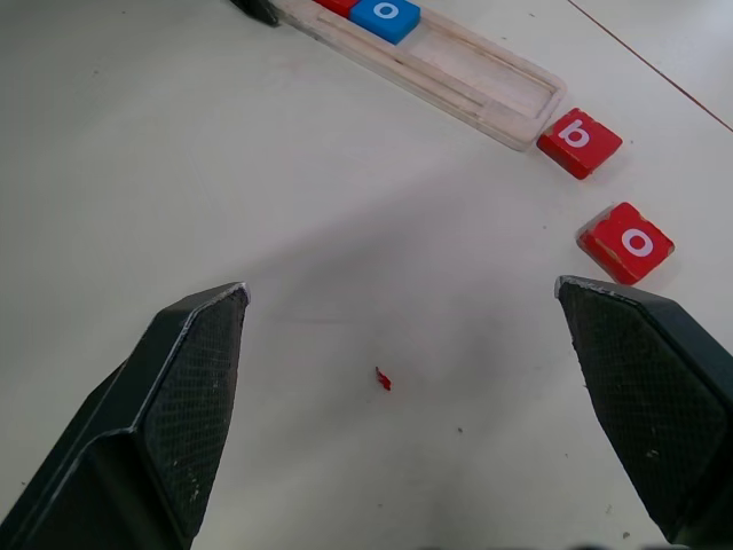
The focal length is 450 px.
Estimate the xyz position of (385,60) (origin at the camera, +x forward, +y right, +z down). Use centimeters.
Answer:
(23.6, 1.3, -11.3)

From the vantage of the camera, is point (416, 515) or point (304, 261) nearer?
point (416, 515)

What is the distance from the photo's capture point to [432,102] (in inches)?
8.89

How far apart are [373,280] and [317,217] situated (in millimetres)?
37

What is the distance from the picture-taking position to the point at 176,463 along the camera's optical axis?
65 mm

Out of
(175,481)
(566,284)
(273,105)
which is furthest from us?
(273,105)

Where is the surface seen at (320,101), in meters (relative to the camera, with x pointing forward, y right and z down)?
(0.221, -0.020, -0.085)

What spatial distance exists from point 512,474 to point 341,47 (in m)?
0.21

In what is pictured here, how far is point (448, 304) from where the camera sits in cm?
17.3

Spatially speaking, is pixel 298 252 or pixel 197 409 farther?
pixel 298 252

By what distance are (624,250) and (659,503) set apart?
14.0 cm

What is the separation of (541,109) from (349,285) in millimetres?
140

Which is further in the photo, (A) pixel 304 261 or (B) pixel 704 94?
(B) pixel 704 94

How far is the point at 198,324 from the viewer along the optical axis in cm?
7.4

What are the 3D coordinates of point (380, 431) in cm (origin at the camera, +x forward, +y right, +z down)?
(15.1, 0.7, 5.3)

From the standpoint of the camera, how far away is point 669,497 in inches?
2.64

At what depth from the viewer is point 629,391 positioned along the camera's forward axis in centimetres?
7.6

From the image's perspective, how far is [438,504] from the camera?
13.9cm

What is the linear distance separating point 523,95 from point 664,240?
0.324 ft

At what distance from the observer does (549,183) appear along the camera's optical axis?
20.7 cm

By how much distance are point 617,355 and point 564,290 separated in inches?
1.00

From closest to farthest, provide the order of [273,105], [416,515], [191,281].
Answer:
[416,515] → [191,281] → [273,105]

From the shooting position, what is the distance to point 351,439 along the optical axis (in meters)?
0.15
